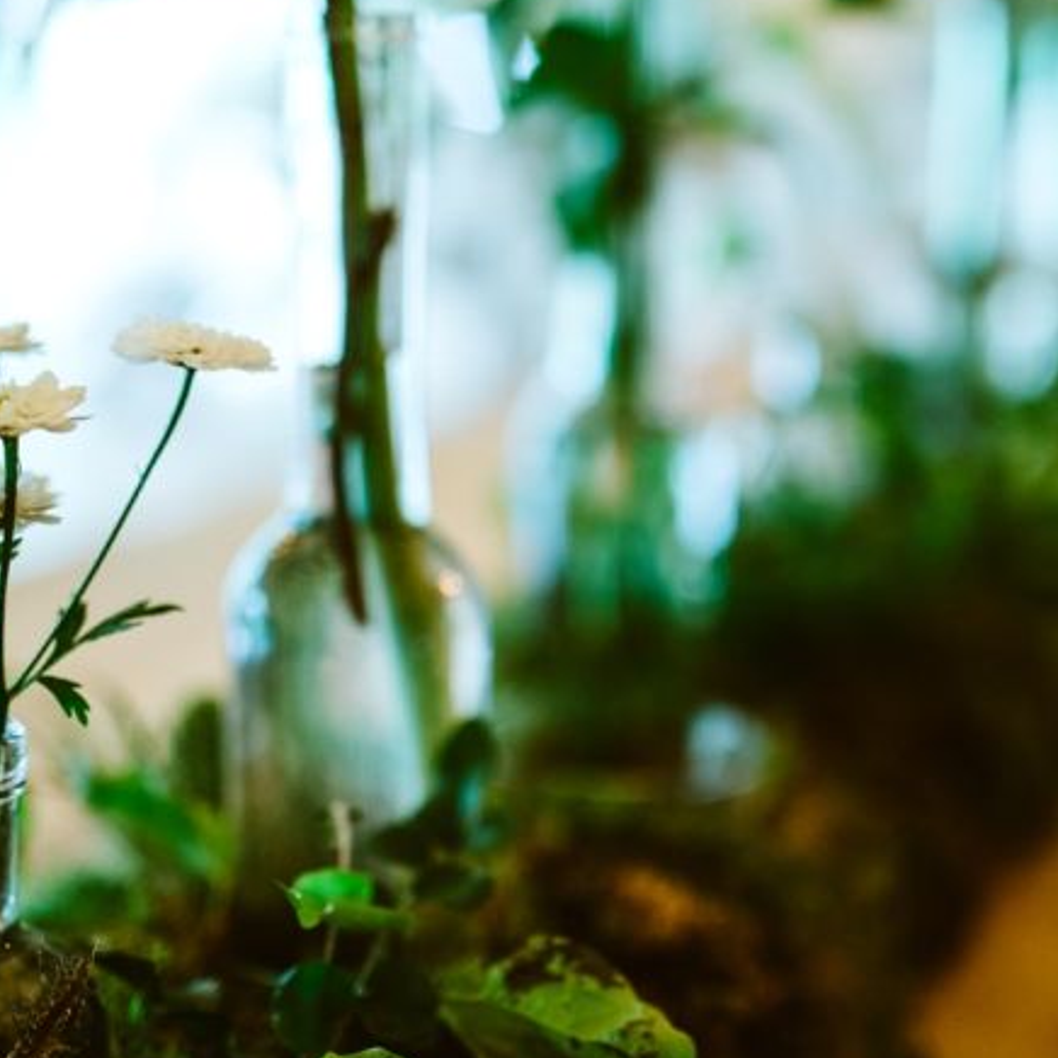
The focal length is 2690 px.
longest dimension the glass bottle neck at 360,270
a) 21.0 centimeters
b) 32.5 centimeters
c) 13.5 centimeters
c)

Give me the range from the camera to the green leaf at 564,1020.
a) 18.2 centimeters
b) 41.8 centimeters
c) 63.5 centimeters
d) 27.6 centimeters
c)

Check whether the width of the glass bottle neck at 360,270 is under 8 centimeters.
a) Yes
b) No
a)

